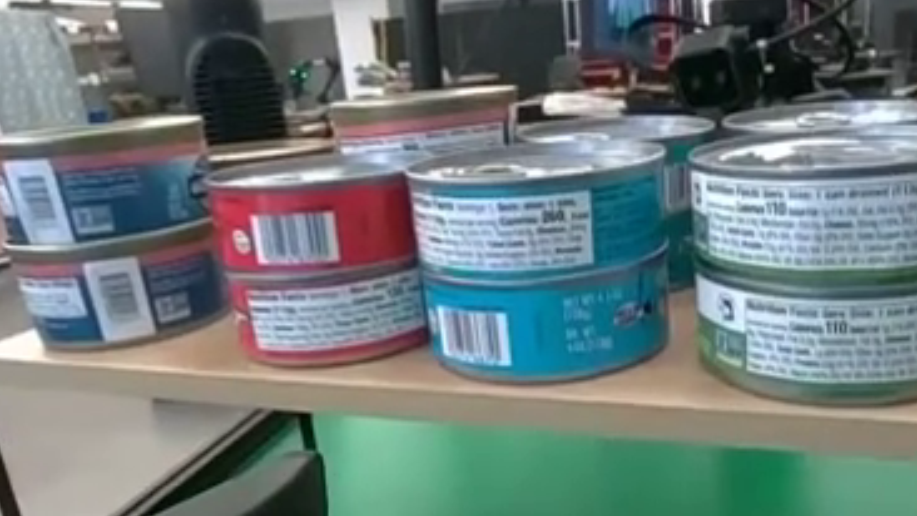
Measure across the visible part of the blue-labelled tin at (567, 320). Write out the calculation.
True span ≈ 7.7 cm
Edge pixels: (432, 336), (668, 309)
Span in the image = √((668 - 432)² + (336 - 309)²) = 238 px
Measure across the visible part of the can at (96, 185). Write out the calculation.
True span ≈ 4.2 cm
Edge pixels: (89, 127), (103, 239)
Span in the image = √((103 - 89)² + (239 - 127)²) = 113 px
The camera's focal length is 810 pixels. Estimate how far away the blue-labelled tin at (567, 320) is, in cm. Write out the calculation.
Depth = focal length · true span / span in the image = 810 · 7.7 / 238 = 26.2 cm
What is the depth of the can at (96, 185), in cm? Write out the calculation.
Depth = focal length · true span / span in the image = 810 · 4.2 / 113 = 30.1 cm
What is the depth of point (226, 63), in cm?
104.1
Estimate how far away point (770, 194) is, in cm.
20.9
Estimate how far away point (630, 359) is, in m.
0.26
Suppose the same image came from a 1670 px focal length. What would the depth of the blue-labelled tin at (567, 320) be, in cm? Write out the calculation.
Depth = focal length · true span / span in the image = 1670 · 7.7 / 238 = 54.0 cm
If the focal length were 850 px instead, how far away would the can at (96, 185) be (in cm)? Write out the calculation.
Depth = focal length · true span / span in the image = 850 · 4.2 / 113 = 31.6 cm
